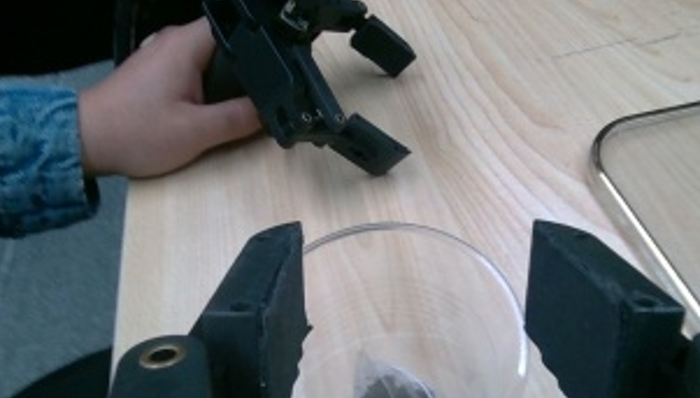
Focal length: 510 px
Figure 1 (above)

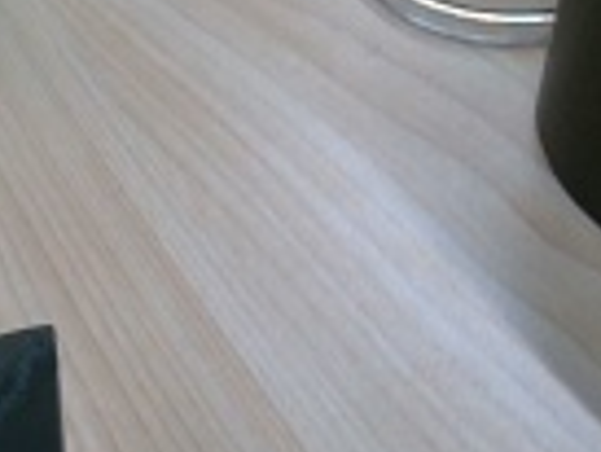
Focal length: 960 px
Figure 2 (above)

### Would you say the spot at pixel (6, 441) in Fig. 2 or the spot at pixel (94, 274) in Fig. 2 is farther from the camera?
the spot at pixel (94, 274) in Fig. 2

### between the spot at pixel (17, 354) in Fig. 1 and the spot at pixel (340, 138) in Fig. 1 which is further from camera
the spot at pixel (17, 354) in Fig. 1

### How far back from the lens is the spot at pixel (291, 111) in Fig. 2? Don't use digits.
two hundred thirty-one millimetres

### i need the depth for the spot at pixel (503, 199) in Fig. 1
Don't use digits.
two hundred sixty-five millimetres

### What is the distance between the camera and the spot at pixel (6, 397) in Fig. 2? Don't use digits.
eighty-three millimetres

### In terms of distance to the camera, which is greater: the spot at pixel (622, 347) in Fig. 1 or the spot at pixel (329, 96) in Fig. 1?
the spot at pixel (329, 96) in Fig. 1

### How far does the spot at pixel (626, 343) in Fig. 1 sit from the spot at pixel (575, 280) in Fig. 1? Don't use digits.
fifteen millimetres

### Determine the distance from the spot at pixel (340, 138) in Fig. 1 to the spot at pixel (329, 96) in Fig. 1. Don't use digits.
twenty-one millimetres

